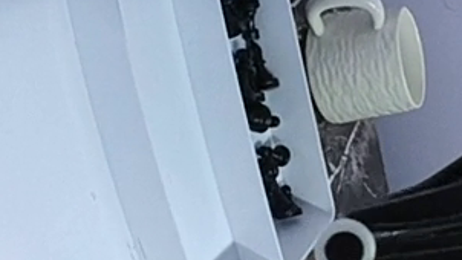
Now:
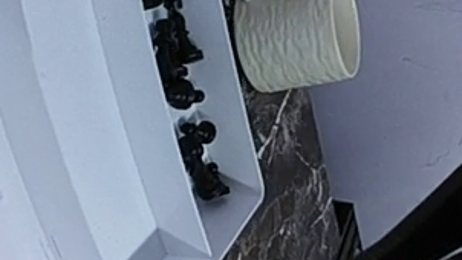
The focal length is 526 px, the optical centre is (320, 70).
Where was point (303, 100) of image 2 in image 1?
[370, 133]
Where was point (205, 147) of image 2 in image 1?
[280, 169]
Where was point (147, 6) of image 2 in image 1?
[230, 35]
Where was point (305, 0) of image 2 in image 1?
[373, 34]
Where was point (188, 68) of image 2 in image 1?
[266, 94]
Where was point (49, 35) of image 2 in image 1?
[141, 56]
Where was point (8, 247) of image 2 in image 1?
[98, 244]
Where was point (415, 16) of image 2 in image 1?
out of view
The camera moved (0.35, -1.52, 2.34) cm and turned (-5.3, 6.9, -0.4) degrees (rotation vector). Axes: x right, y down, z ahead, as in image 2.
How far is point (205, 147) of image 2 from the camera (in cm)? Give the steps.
Same point in image 1: (280, 169)
Lens distortion: small
With the camera's turn undone = (280, 169) rotated by (5.3, -6.9, 0.4) degrees = (216, 120)
Disparity in y = 120 − 147 = -27 px
Pixels from centre = 120 − 70 = 50 px
Depth = (focal length × move down − pixels from centre × move ahead) ÷ disparity = (526 × (-1.52) − 50 × 2.34) ÷ (-27) = (-799.52 − 117) ÷ (-27) = -916.52 ÷ (-27) = 33.9 cm
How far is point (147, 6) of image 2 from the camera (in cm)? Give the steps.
Same point in image 1: (230, 35)
Lens distortion: too large to triangulate
Depth ≈ 29.5 cm
